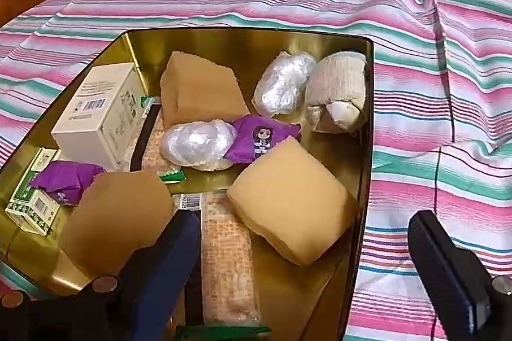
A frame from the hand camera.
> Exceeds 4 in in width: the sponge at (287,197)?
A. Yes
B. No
B
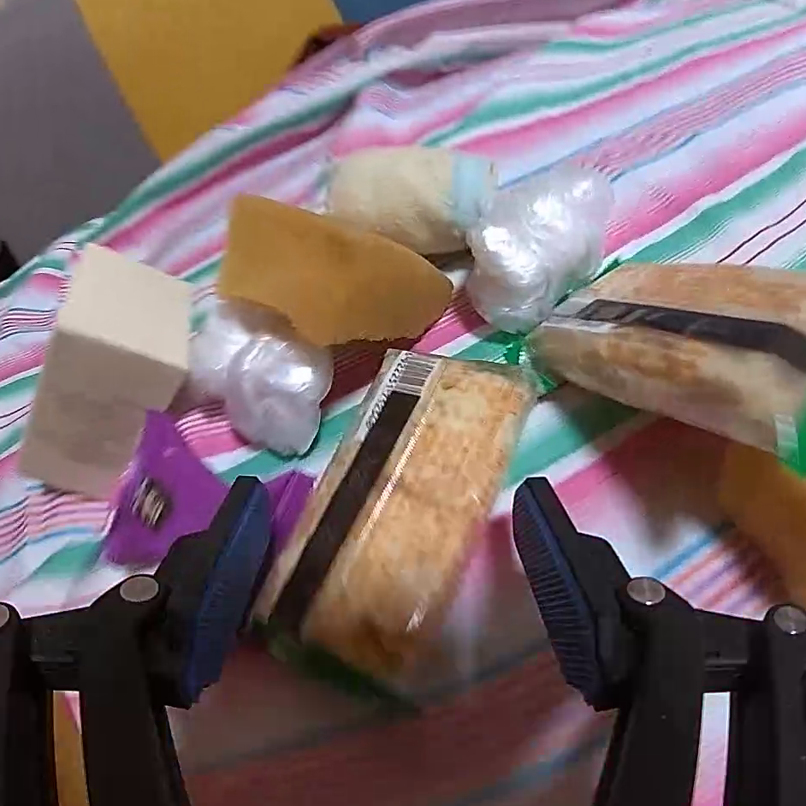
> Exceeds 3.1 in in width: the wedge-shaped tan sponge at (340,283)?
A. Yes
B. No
B
